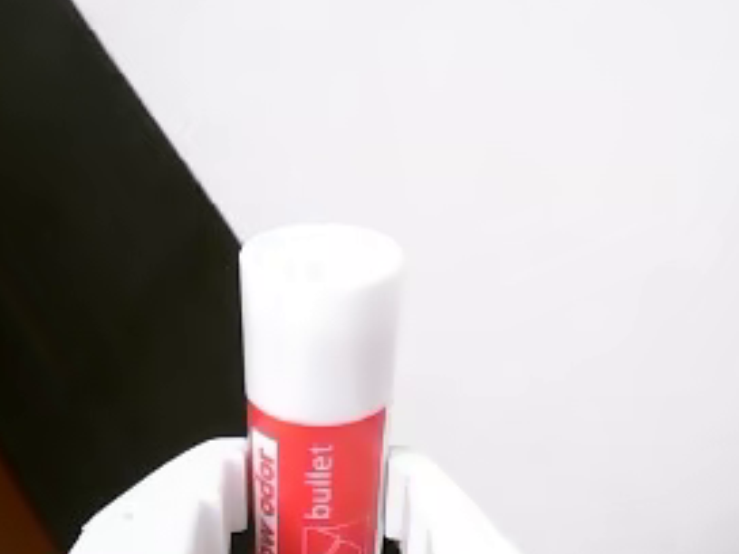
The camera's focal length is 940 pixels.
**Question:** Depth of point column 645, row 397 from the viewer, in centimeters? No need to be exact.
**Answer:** 32 cm.

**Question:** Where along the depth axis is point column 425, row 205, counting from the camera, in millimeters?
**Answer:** 356 mm.

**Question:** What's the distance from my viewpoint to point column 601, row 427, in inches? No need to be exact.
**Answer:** 13 in.

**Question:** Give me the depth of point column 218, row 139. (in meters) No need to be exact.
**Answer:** 0.41 m.

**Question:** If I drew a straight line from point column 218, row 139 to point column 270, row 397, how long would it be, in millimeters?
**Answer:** 291 mm.

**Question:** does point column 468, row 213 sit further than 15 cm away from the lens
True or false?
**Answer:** True.

